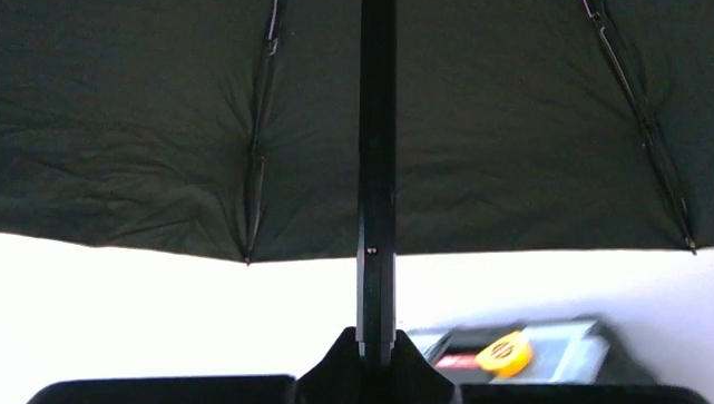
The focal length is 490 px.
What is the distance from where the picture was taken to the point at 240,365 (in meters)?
0.845

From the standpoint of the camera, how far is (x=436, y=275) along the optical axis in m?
0.781

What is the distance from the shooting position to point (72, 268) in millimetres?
744

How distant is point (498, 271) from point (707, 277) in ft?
0.853

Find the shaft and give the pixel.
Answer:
(377, 155)

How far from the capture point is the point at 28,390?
2.253ft

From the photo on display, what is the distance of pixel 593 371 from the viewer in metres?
0.514

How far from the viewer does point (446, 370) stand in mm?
675

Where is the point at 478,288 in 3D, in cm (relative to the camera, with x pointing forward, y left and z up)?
(73.3, -18.7, -13.4)

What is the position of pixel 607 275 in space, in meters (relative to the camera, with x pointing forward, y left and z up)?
(0.583, -0.313, -0.092)

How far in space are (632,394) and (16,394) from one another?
84.6 cm

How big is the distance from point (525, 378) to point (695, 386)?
0.743ft

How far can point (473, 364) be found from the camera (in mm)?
645

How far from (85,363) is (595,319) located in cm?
71.6

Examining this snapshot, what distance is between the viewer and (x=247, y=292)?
87.7cm
